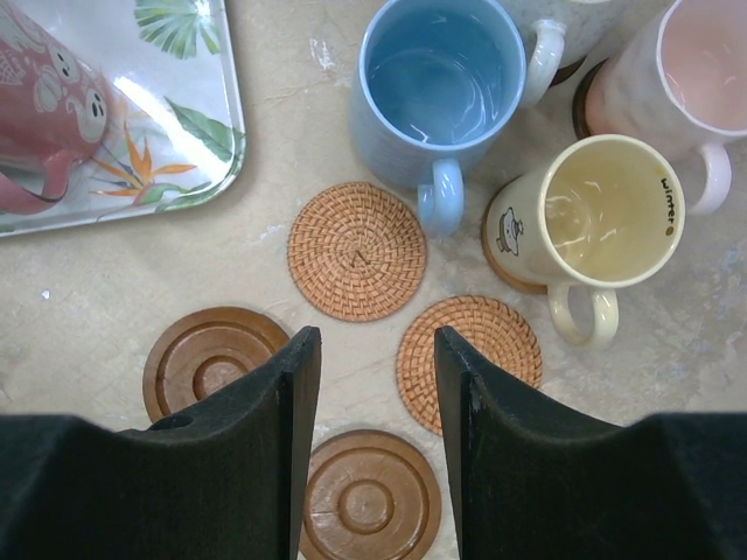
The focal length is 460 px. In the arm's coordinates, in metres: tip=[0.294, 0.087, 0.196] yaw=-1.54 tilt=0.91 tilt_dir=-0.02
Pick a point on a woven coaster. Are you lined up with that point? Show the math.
Woven coaster: pixel (356, 244)
Where the gripper would land if lowered vertically: (365, 311)
Error right in the image ≈ -0.007 m
Error up in the image ≈ 0.048 m
Image right, in the arm's axes = (cos(yaw), sin(yaw)) = (cos(-1.54), sin(-1.54)) = (0.031, -1.000)
Image up, in the arm's axes = (-sin(yaw), cos(yaw)) = (1.000, 0.031)
Move = error right · image right + error up · image up = -0.007 · (0.031, -1.000) + 0.048 · (1.000, 0.031) = (0.048, 0.008) m
New position = tip + move = (0.294, 0.087) + (0.048, 0.008) = (0.342, 0.095) m
Distance to move = √(0.048² + 0.008²) = 0.049 m
Lined up (within 0.02 m)? 0.049 ≥ 0.02, so no
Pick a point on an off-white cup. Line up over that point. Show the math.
Off-white cup: pixel (592, 218)
Where the gripper would land if lowered vertically: (365, 311)
Error right in the image ≈ 0.161 m
Error up in the image ≈ 0.065 m
Image right, in the arm's axes = (cos(yaw), sin(yaw)) = (cos(-1.54), sin(-1.54)) = (0.031, -1.000)
Image up, in the arm's axes = (-sin(yaw), cos(yaw)) = (1.000, 0.031)
Move = error right · image right + error up · image up = 0.161 · (0.031, -1.000) + 0.065 · (1.000, 0.031) = (0.070, -0.159) m
New position = tip + move = (0.294, 0.087) + (0.070, -0.159) = (0.364, -0.072) m
Distance to move = √(0.070² + (-0.159)²) = 0.174 m
Already lined up (within 0.02 m)? 0.174 ≥ 0.02, so no
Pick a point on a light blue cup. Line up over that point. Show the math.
Light blue cup: pixel (441, 63)
Where the gripper would land if lowered vertically: (365, 311)
Error right in the image ≈ 0.053 m
Error up in the image ≈ 0.172 m
Image right, in the arm's axes = (cos(yaw), sin(yaw)) = (cos(-1.54), sin(-1.54)) = (0.031, -1.000)
Image up, in the arm's axes = (-sin(yaw), cos(yaw)) = (1.000, 0.031)
Move = error right · image right + error up · image up = 0.053 · (0.031, -1.000) + 0.172 · (1.000, 0.031) = (0.174, -0.048) m
New position = tip + move = (0.294, 0.087) + (0.174, -0.048) = (0.468, 0.039) m
Distance to move = √(0.174² + (-0.048)²) = 0.180 m
Already lined up (within 0.02 m)? 0.180 ≥ 0.02, so no
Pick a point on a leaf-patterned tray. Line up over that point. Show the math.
Leaf-patterned tray: pixel (172, 151)
Where the gripper would land if lowered vertically: (365, 311)
Error right in the image ≈ -0.136 m
Error up in the image ≈ 0.114 m
Image right, in the arm's axes = (cos(yaw), sin(yaw)) = (cos(-1.54), sin(-1.54)) = (0.031, -1.000)
Image up, in the arm's axes = (-sin(yaw), cos(yaw)) = (1.000, 0.031)
Move = error right · image right + error up · image up = -0.136 · (0.031, -1.000) + 0.114 · (1.000, 0.031) = (0.110, 0.140) m
New position = tip + move = (0.294, 0.087) + (0.110, 0.140) = (0.404, 0.227) m
Distance to move = √(0.110² + 0.140²) = 0.178 m
Already lined up (within 0.02 m)? 0.178 ≥ 0.02, so no
